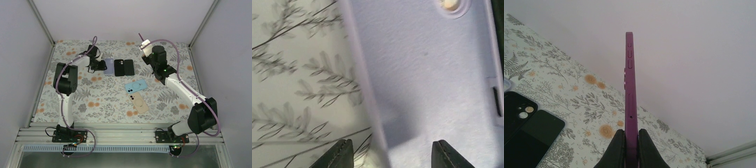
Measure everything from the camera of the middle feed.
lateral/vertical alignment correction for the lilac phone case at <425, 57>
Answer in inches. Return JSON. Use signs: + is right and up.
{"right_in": 0.7, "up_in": 1.3}
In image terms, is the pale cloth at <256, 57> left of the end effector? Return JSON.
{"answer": true}
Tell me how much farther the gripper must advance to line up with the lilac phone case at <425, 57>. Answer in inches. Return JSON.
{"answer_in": 1.3}
